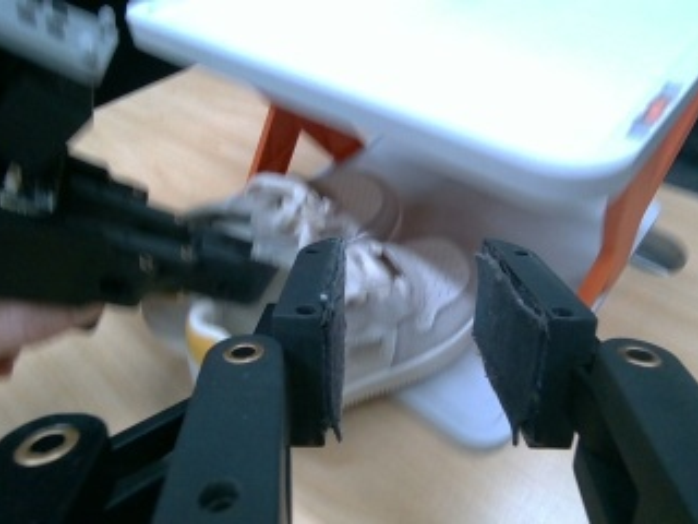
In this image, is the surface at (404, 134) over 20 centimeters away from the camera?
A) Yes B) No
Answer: B) No
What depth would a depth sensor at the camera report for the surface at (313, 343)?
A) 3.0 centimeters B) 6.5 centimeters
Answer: B) 6.5 centimeters
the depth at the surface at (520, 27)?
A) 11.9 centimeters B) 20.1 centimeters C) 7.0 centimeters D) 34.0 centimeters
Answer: B) 20.1 centimeters
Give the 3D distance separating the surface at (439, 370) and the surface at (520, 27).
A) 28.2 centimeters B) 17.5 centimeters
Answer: B) 17.5 centimeters
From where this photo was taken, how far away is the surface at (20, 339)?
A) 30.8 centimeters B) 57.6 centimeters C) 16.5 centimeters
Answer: C) 16.5 centimeters
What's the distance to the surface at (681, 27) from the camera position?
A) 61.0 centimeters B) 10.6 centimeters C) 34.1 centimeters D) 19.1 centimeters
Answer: D) 19.1 centimeters
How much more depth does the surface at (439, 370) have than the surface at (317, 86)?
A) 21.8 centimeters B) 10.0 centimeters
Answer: B) 10.0 centimeters
